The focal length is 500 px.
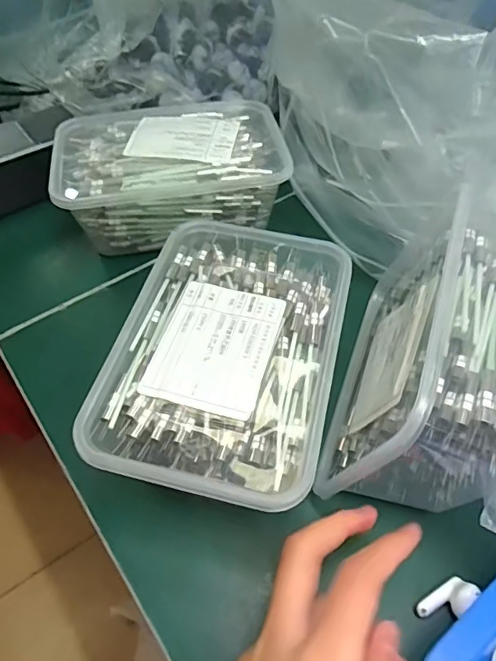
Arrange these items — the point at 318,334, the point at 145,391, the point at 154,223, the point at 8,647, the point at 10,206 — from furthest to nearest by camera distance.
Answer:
the point at 8,647
the point at 10,206
the point at 154,223
the point at 318,334
the point at 145,391

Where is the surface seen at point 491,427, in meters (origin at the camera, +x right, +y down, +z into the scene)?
(0.103, 0.041, 0.214)

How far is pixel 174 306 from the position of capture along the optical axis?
0.292 m

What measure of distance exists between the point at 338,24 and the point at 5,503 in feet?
3.346

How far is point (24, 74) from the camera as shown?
49.8cm

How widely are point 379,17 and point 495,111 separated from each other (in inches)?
3.65

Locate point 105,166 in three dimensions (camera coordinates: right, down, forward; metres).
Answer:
(-0.103, -0.118, 0.363)

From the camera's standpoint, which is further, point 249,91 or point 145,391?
point 249,91

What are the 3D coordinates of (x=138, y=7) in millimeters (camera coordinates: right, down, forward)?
(-85, -251, 392)

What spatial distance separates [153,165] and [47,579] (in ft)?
2.797

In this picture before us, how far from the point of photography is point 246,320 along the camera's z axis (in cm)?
28.2

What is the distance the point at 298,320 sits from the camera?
0.939 feet

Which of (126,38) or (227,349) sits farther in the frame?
(126,38)

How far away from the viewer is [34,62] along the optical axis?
495 millimetres

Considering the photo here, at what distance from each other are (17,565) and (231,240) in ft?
3.030

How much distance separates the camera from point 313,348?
0.918ft

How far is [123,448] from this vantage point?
0.785 ft

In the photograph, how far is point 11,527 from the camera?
98.2cm

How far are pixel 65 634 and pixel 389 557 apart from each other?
859mm

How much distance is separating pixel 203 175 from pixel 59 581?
2.779 ft

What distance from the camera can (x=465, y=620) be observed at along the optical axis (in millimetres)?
222

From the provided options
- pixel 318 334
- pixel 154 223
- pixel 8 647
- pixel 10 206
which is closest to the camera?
pixel 318 334

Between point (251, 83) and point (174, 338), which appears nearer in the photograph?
point (174, 338)
